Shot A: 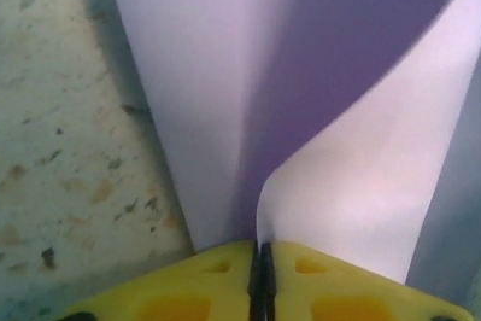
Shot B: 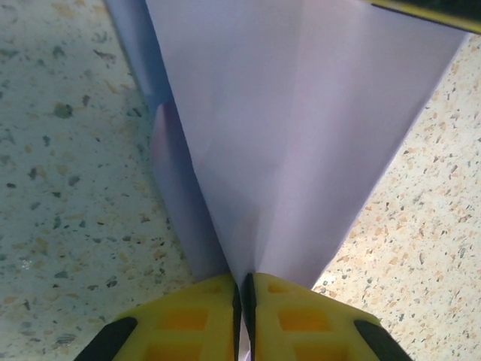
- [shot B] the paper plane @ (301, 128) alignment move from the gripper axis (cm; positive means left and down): (-2, -5)
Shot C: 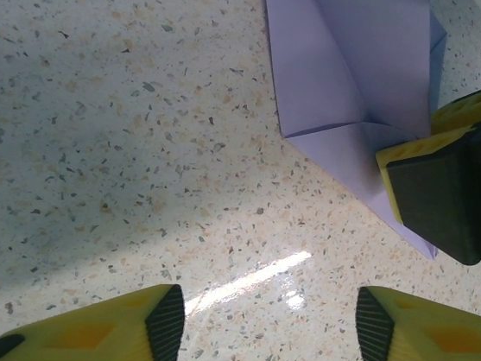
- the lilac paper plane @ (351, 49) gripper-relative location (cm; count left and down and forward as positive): (-4, -5, 12)
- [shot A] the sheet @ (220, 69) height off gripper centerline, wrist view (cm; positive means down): -4
